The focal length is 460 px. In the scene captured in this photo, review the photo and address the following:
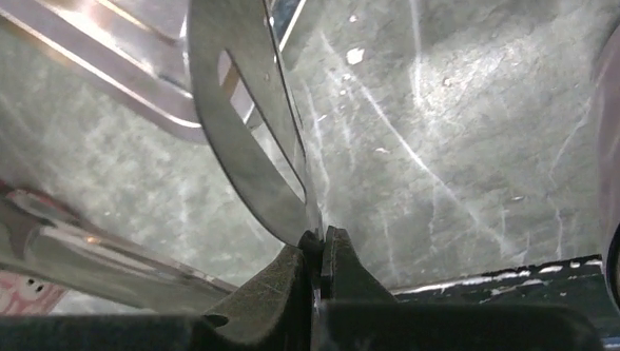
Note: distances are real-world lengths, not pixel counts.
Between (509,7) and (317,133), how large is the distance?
100 mm

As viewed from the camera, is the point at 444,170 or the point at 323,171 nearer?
the point at 444,170

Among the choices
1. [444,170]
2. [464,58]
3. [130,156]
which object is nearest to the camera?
[464,58]

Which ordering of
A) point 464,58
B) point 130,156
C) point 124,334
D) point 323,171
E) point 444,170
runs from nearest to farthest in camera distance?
point 124,334 < point 464,58 < point 444,170 < point 323,171 < point 130,156

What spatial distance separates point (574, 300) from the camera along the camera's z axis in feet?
0.729

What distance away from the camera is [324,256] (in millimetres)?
114

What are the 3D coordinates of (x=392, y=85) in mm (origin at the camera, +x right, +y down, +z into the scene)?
(34, -37, 188)

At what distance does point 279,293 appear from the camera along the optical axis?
88mm

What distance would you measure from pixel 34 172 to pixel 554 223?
336 millimetres

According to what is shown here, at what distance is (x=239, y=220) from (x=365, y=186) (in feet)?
0.307

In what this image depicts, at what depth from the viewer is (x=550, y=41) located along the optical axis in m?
0.154

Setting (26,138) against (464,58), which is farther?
(26,138)

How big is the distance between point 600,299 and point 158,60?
0.808 feet

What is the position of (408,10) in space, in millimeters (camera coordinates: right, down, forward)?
(36, -61, 166)

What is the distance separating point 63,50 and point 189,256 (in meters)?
0.160

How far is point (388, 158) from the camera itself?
212 mm

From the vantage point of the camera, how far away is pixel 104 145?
0.941ft

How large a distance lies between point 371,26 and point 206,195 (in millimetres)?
153

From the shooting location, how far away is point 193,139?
0.250 m

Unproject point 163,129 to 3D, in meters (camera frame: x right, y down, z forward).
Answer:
(-0.076, -0.024, 0.248)

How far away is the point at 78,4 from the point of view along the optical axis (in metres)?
0.222

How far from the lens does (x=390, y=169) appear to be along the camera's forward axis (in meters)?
0.216
